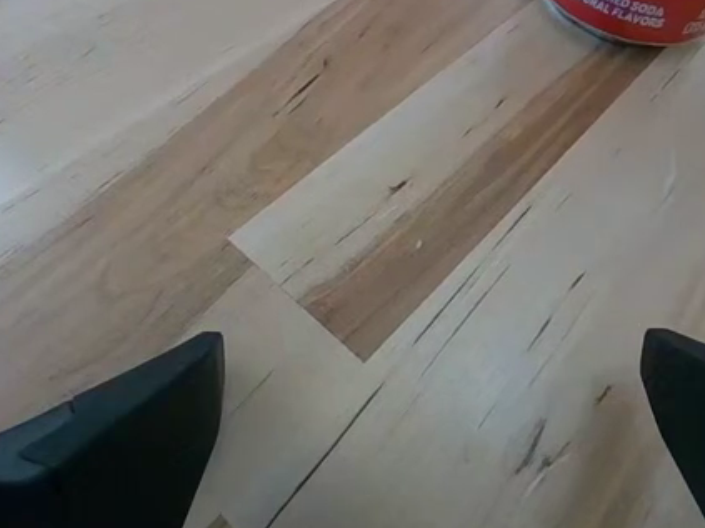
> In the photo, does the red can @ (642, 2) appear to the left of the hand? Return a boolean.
false
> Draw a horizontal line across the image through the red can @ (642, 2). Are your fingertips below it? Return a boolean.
true
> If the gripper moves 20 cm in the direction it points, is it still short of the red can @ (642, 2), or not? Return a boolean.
false
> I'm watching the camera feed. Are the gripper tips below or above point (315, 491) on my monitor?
above
